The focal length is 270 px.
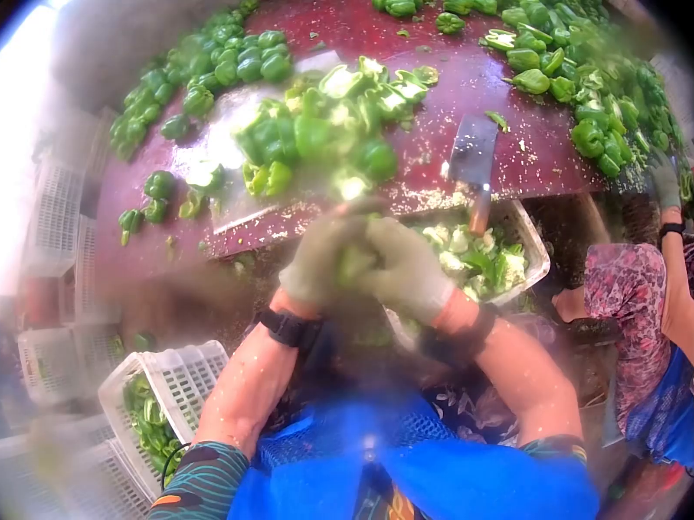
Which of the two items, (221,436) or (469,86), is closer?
(221,436)

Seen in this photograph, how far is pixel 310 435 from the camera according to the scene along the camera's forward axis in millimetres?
238

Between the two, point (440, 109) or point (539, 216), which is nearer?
point (440, 109)

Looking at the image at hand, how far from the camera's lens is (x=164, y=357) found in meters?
0.450

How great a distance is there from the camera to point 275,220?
525mm

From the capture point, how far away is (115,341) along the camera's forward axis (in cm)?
87.5

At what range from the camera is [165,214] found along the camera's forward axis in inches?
23.74

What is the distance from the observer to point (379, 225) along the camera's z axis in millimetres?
265

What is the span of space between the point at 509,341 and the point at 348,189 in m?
0.358

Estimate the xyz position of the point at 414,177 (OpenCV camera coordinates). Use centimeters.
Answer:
(12.8, -15.8, 48.4)

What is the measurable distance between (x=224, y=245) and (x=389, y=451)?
508 mm

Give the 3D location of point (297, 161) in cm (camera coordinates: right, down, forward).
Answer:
(-9.7, -19.7, 50.1)

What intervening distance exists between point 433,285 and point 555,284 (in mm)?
641

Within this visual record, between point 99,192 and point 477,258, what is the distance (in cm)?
132.4

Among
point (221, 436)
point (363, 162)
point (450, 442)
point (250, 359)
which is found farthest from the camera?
point (363, 162)

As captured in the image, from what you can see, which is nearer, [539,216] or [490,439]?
[490,439]

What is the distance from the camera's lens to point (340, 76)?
47.2cm

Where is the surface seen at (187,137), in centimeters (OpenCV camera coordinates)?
(-44.7, -35.9, 60.5)

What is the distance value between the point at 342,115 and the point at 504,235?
1.416 feet

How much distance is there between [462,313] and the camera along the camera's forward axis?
24.6cm

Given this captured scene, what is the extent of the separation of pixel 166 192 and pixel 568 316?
1150 millimetres

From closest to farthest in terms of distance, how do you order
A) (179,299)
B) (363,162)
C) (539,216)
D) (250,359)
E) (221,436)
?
1. (221,436)
2. (250,359)
3. (363,162)
4. (539,216)
5. (179,299)

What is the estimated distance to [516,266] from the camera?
438 mm
